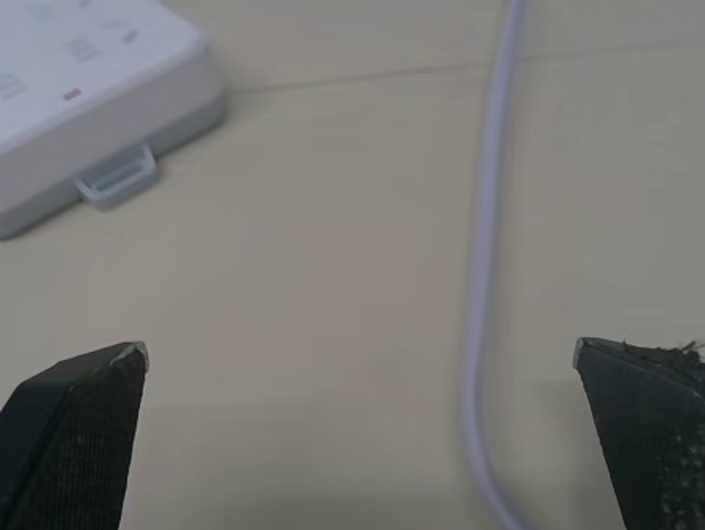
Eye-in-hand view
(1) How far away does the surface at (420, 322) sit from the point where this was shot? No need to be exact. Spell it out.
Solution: Fourteen centimetres.
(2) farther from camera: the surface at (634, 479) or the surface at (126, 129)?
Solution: The surface at (126, 129).
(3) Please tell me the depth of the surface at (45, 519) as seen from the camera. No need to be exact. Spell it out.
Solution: Six centimetres.
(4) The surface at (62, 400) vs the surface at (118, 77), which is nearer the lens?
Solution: The surface at (62, 400).
